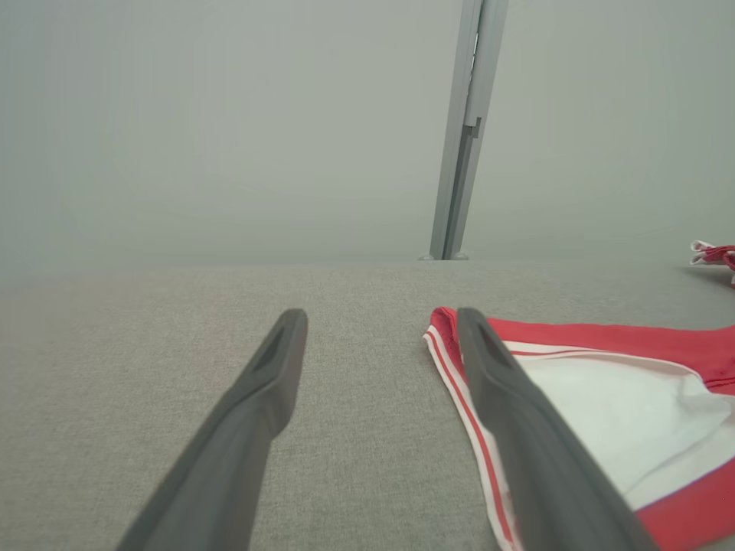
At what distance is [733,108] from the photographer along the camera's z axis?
63.5 cm

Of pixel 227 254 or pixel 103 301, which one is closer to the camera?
pixel 103 301

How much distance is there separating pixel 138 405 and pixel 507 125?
639mm

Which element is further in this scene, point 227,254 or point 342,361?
point 227,254

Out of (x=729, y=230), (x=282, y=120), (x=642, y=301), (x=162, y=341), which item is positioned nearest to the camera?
(x=162, y=341)

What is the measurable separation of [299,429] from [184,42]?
52.1 cm

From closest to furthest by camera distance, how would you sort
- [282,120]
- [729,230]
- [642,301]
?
[642,301], [282,120], [729,230]

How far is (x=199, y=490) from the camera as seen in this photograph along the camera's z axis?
58 mm

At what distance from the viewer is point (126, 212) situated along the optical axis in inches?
23.81

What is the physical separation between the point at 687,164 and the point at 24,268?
120.5cm

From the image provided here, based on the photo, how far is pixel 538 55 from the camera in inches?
22.23

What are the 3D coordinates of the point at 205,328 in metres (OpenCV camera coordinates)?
(-0.131, 0.043, 0.312)

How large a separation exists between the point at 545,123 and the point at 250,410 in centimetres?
70.7

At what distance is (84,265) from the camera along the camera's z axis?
0.638 m

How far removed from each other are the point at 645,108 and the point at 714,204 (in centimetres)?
29.8

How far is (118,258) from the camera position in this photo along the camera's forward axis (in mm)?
642

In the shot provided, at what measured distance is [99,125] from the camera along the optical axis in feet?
1.753

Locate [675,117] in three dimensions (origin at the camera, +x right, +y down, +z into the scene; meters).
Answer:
(0.557, -0.287, 0.638)

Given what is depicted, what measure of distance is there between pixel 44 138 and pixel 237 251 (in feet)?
1.005

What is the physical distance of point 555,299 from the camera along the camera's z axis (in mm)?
357

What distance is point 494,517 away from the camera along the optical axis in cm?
18.0

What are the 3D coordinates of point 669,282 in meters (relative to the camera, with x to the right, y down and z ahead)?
(0.348, 0.009, 0.415)
